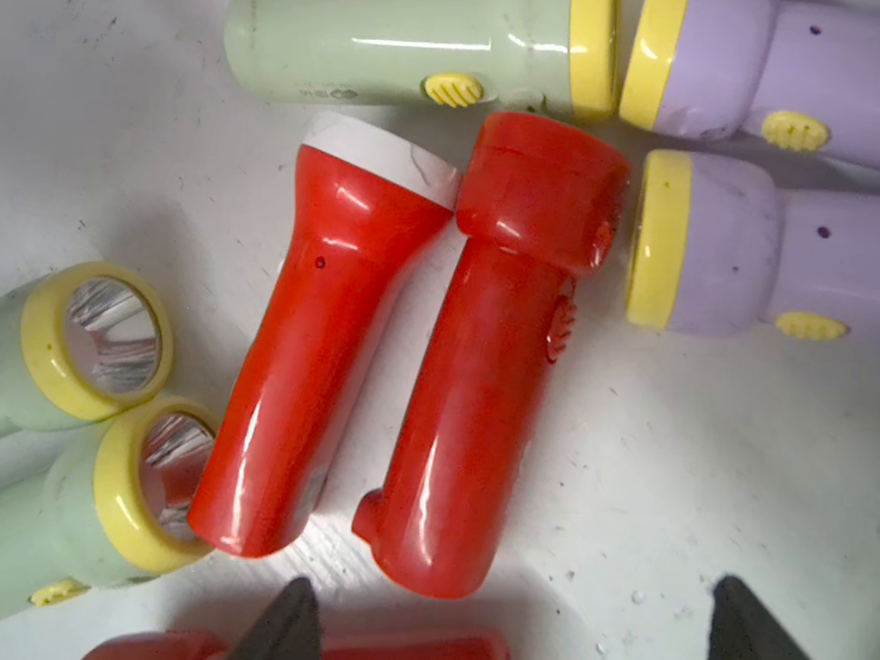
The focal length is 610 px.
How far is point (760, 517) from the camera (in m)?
0.177
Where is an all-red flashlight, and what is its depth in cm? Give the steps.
Location: (541, 190)
Opposite edges: (414, 590), (565, 126)
Apparent size = sqrt((565 - 414)**2 + (590 - 126)**2) = 488 px
True size ~ 11.9 cm
Distance from the camera = focal length * true size / apparent size = 610 * 11.9 / 488 = 14.9 cm
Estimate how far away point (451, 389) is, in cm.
16.0
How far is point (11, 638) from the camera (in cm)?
20.9
